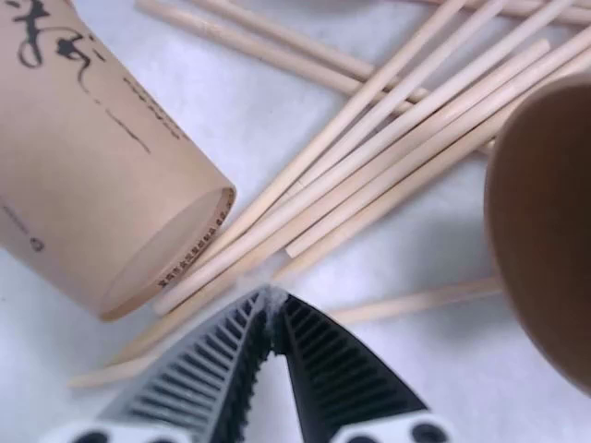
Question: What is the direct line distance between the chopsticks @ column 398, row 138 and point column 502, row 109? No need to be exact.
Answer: Straight line: 0.03 m.

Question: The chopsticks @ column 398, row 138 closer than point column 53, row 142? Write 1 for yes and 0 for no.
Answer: 0

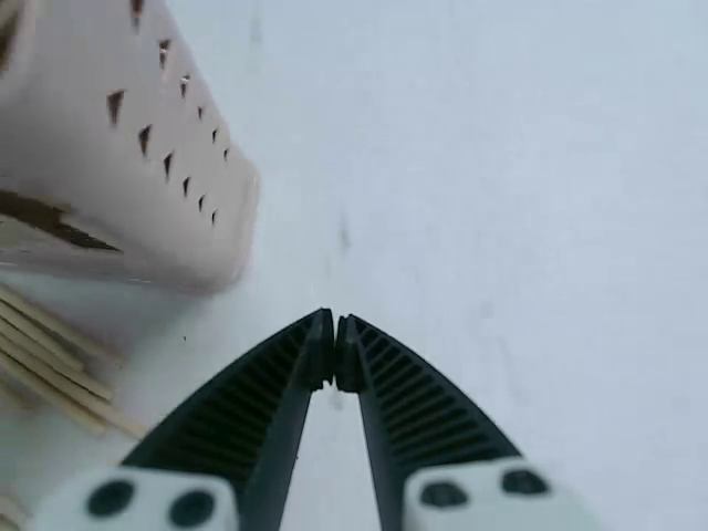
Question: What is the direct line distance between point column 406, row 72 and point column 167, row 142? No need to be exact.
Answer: Straight line: 0.17 m.

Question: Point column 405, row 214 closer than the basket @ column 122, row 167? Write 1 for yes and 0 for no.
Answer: 0

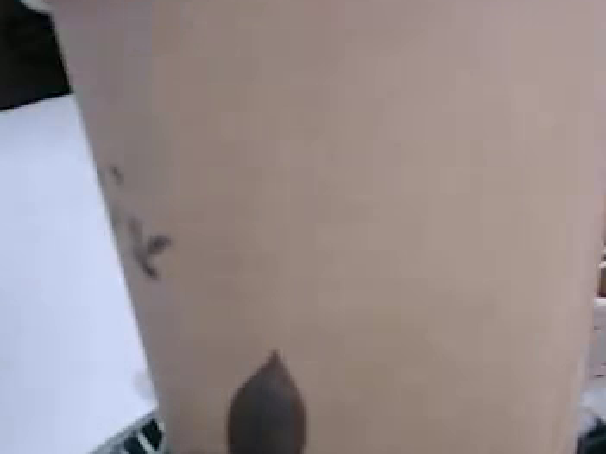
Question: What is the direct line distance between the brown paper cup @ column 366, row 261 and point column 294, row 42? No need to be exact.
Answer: Straight line: 0.02 m.

